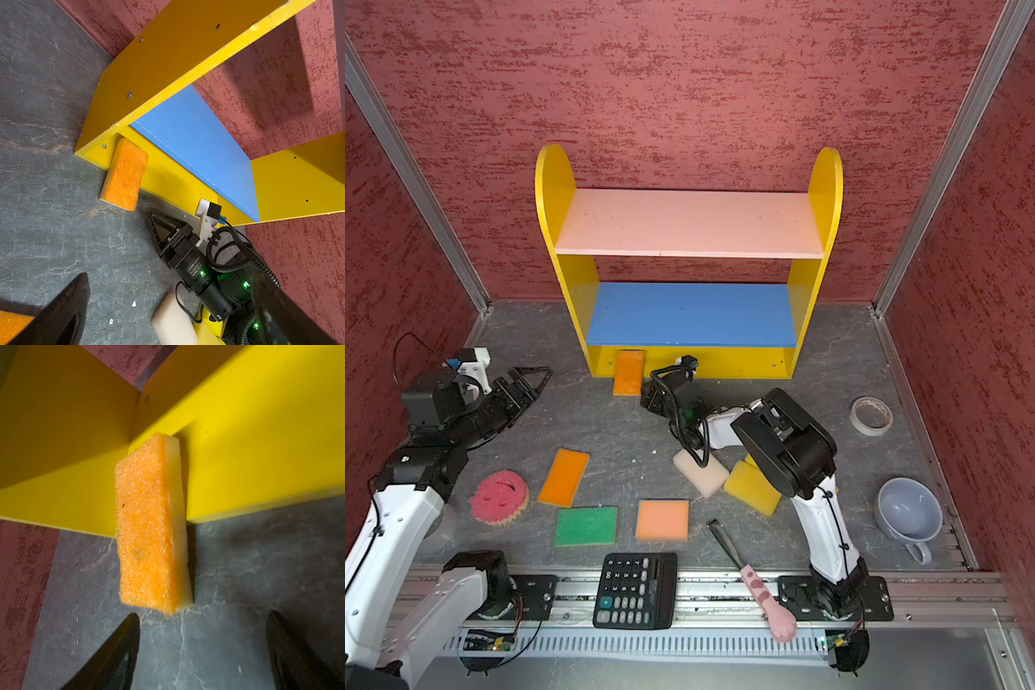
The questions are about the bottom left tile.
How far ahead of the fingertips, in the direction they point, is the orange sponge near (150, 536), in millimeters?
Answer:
Around 56 mm forward.
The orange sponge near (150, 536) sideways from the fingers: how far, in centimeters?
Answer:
Maybe 3.4 cm left.
